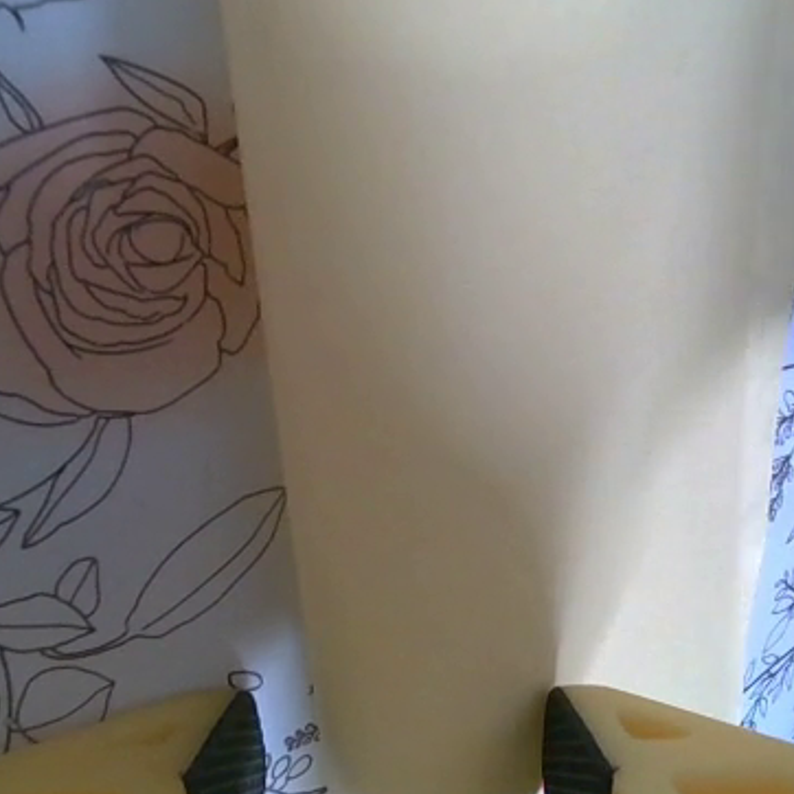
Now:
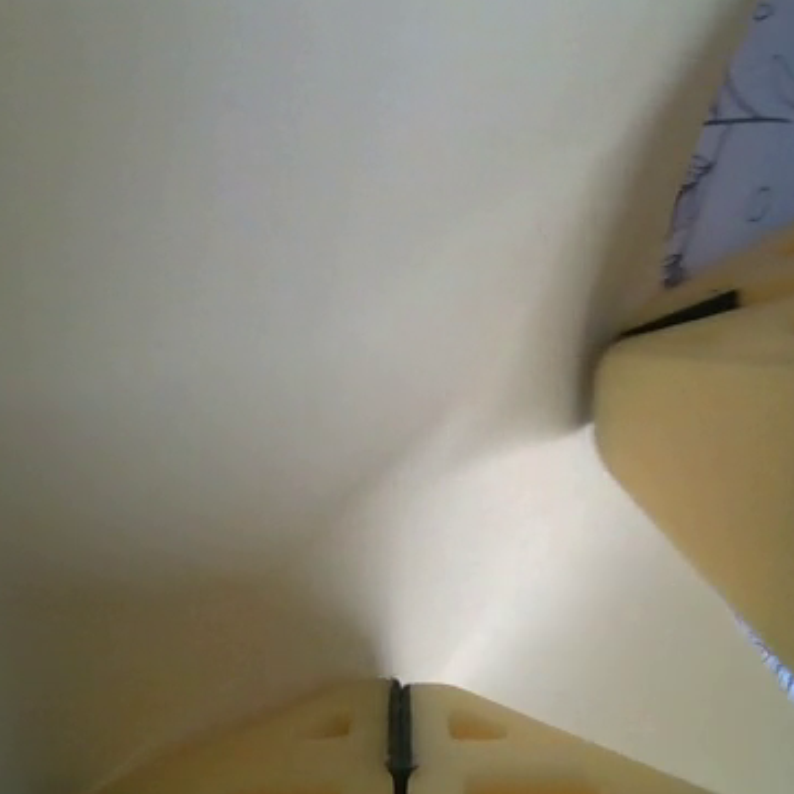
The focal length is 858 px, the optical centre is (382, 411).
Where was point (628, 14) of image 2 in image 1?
[774, 288]
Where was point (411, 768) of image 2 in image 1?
on the gripper
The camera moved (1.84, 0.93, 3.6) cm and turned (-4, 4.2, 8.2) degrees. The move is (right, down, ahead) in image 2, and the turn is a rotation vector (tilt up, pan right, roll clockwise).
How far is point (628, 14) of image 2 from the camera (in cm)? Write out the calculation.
In image 1: (774, 288)
Lens distortion: small
With the camera's turn undone = (774, 288) rotated by (4, -4.2, -8.2) degrees = (680, 181)
Parallax in y = 181 - 14 = 167 px
Pixels from centre = 181 - 411 = -230 px
Depth = (focal length * move down - pixels from centre * move ahead) / parallax = (858 * 0.93 - (-230) * 3.6) / 167 = (797.94 - (-828)) / 167 = 1625.94 / 167 = 9.7 cm
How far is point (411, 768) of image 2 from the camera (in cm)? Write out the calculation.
In image 1: it moves with the camera, so can't triangulate
Depth by eye: about 7.0 cm
